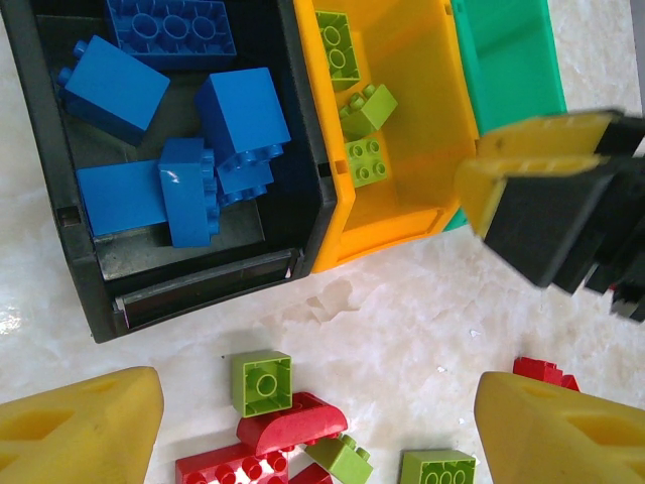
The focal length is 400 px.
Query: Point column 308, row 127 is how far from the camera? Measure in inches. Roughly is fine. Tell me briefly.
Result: The range from the camera to point column 308, row 127 is 8 inches.
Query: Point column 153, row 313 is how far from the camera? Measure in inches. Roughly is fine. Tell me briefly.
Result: The range from the camera to point column 153, row 313 is 8 inches.
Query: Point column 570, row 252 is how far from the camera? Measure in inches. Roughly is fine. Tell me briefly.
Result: The range from the camera to point column 570, row 252 is 7 inches.
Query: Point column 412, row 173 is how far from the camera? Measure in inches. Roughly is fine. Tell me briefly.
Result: The range from the camera to point column 412, row 173 is 12 inches.
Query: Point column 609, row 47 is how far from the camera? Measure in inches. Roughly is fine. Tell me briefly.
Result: The range from the camera to point column 609, row 47 is 21 inches.
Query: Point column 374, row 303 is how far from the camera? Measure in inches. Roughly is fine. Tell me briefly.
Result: The range from the camera to point column 374, row 303 is 12 inches.
